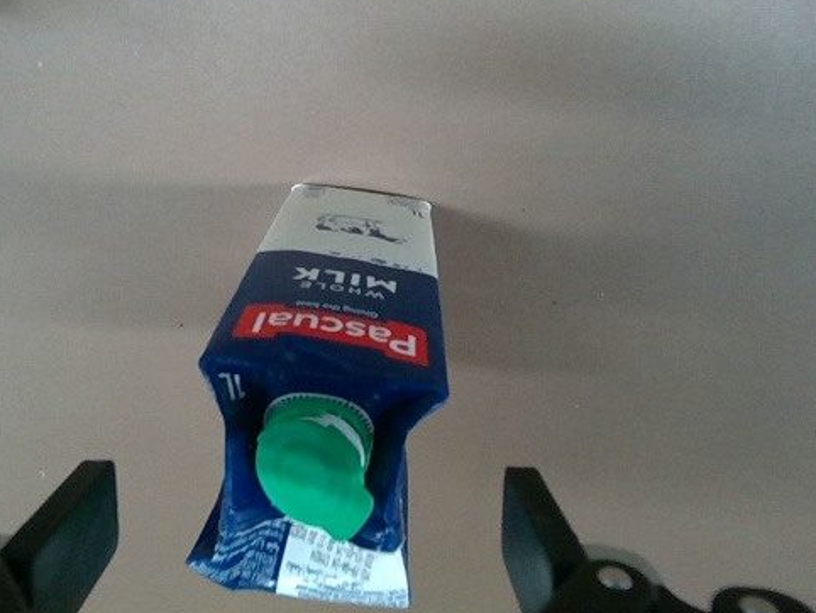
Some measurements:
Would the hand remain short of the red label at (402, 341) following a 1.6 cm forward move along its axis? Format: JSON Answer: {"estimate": true}
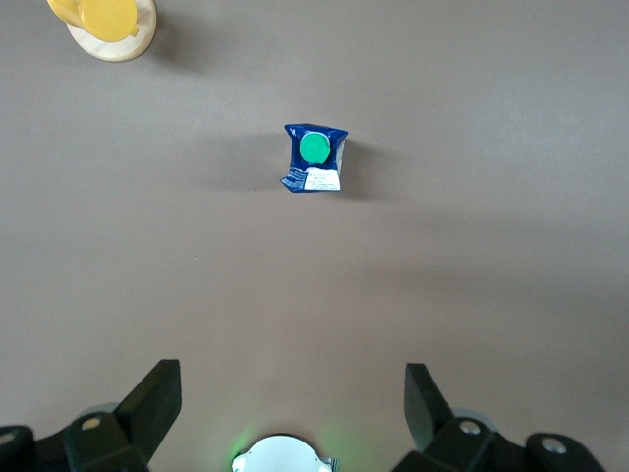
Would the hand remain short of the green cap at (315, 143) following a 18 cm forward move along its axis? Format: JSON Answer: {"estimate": true}
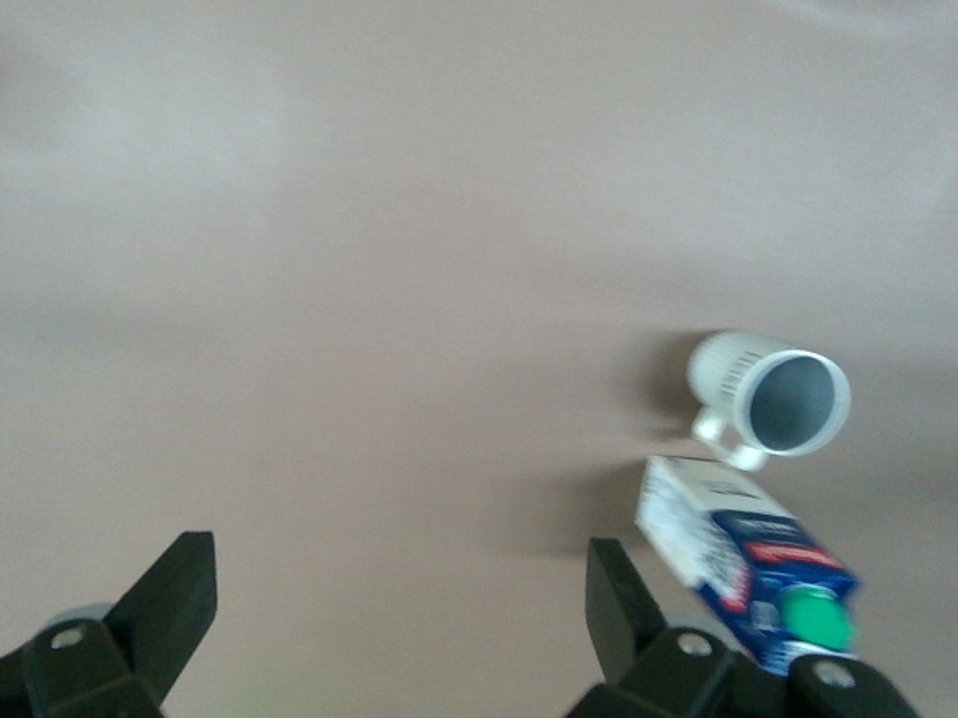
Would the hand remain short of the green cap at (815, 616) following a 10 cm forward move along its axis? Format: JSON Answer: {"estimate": true}
